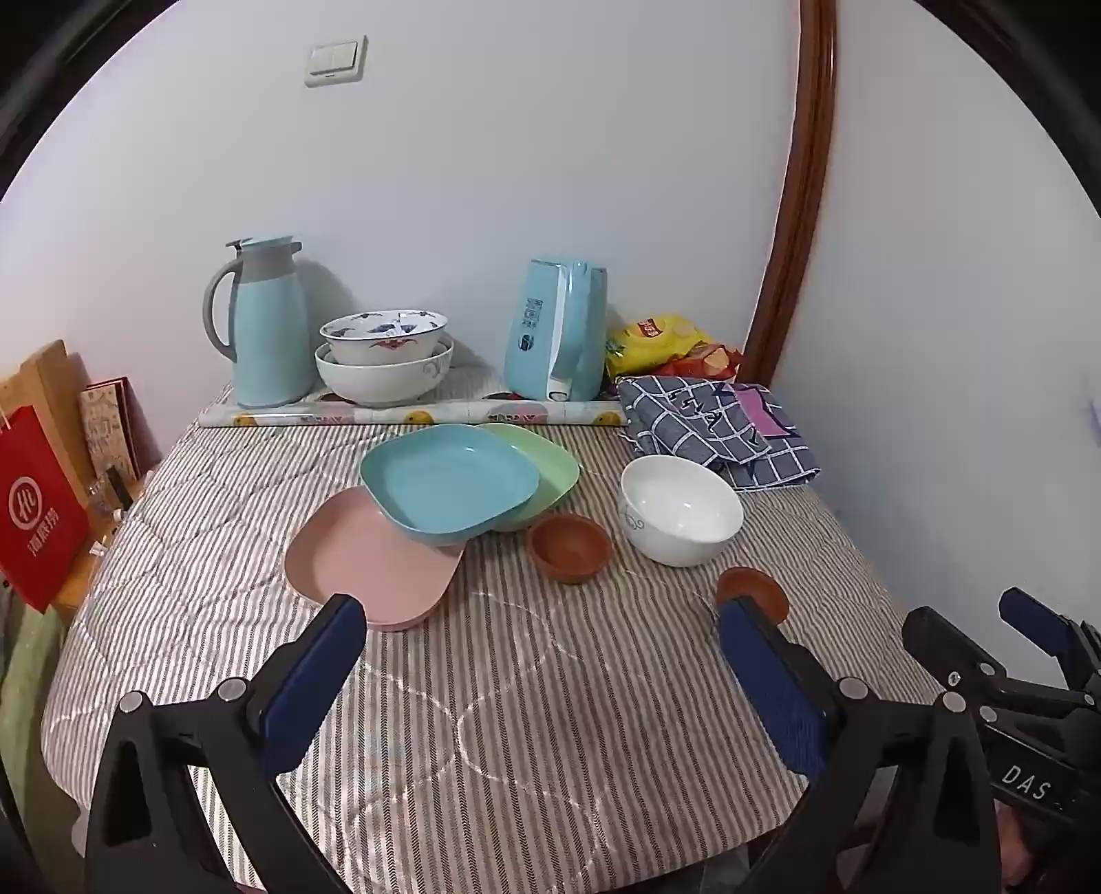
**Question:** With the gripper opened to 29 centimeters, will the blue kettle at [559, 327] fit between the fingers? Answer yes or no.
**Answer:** Yes.

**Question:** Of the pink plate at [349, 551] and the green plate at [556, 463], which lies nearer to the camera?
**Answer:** The pink plate.

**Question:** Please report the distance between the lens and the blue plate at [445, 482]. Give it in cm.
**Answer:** 38.6 centimeters.

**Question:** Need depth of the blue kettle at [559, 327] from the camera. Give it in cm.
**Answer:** 51.6 centimeters.

